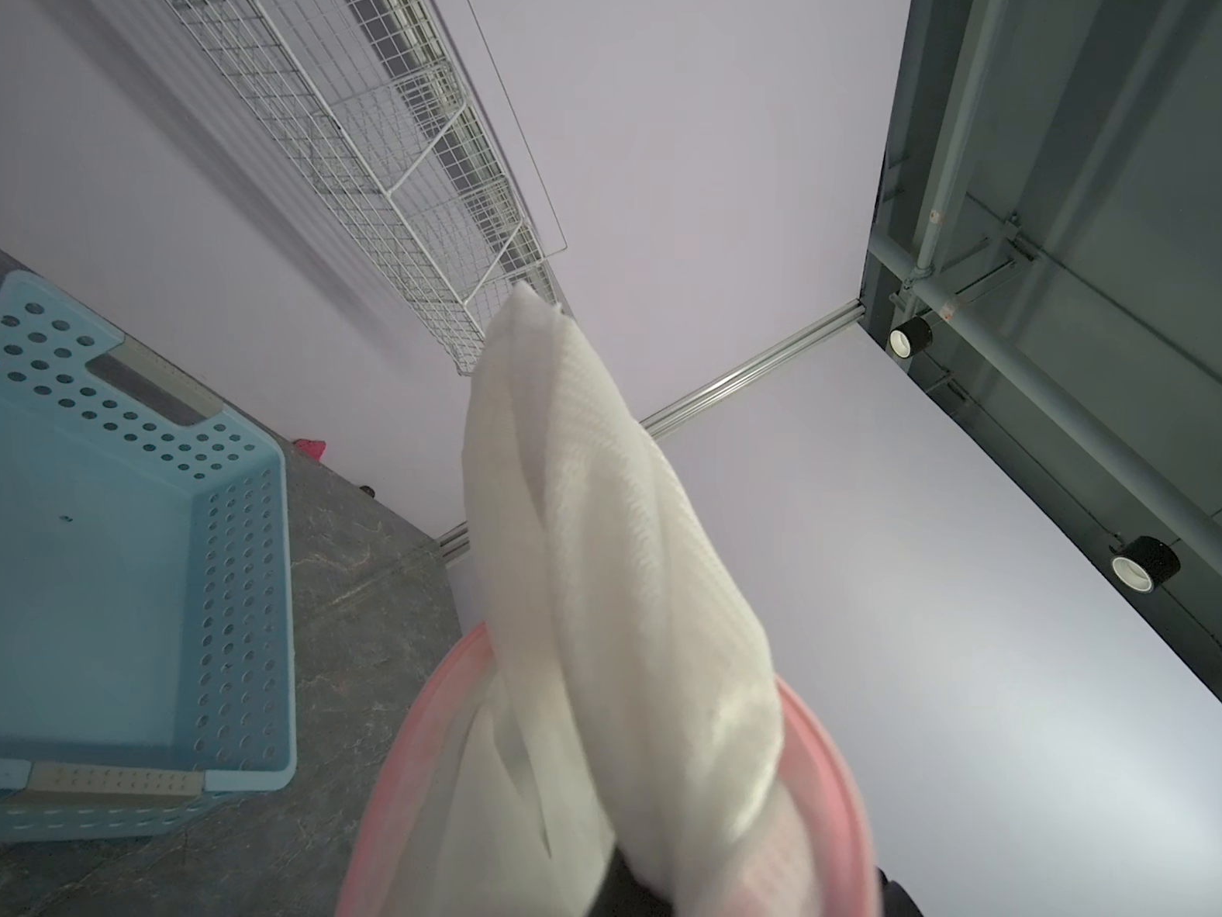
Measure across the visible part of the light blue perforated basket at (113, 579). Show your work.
True span ~ 30.5 cm
Edges: (112, 327), (112, 836)
Span in pixels = 836 - 327 = 509 px
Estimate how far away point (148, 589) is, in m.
0.394
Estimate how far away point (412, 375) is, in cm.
69.9
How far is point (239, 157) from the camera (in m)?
0.463
